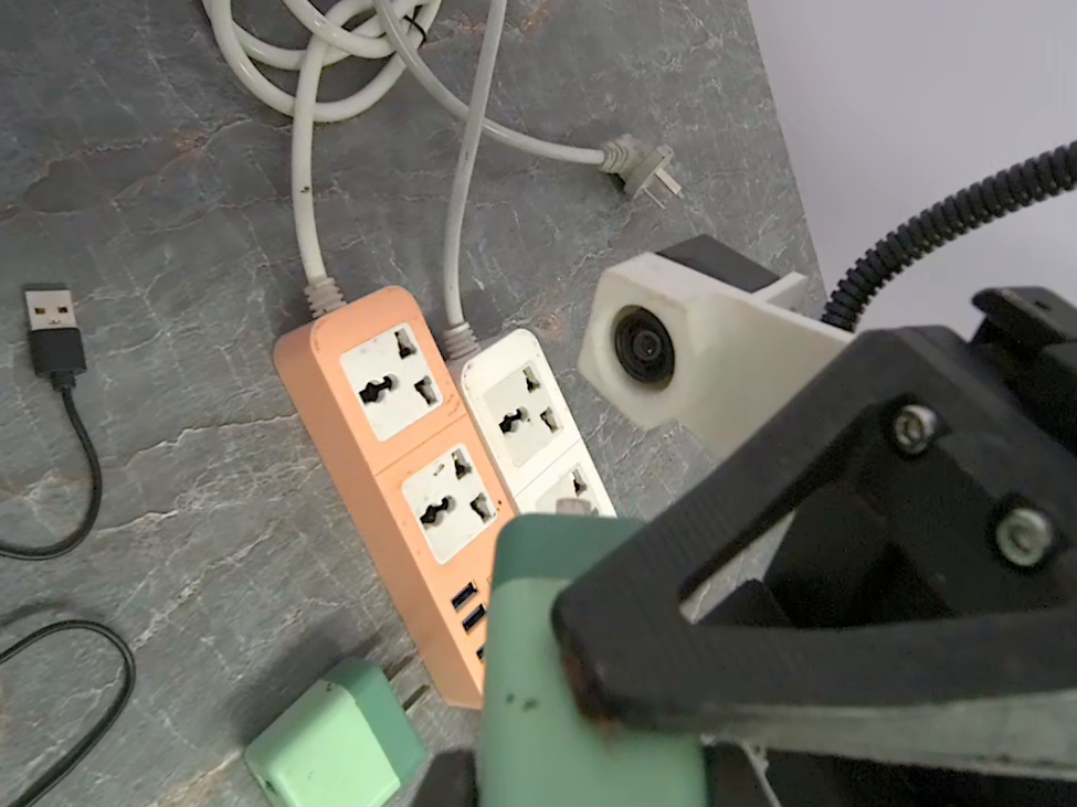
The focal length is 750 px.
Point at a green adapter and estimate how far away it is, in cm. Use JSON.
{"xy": [591, 796], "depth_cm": 7.2}
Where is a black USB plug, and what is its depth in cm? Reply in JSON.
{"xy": [53, 327], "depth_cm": 23.2}
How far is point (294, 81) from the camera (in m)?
0.307
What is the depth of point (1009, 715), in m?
0.077
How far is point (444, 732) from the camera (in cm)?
30.4
